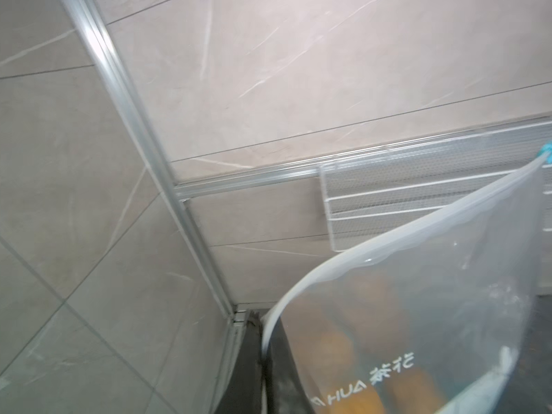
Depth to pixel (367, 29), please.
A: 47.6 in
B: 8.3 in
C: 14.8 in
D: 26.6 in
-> C
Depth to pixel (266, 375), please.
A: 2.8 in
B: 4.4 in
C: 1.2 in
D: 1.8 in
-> A
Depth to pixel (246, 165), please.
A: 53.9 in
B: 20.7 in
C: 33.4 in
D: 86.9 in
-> B
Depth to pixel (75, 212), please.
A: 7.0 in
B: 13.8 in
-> B
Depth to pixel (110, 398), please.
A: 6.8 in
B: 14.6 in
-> B
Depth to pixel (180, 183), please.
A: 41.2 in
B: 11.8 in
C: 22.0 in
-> C
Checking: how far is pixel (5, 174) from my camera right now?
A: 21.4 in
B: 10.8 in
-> B
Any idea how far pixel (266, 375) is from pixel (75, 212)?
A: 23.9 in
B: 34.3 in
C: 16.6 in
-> C
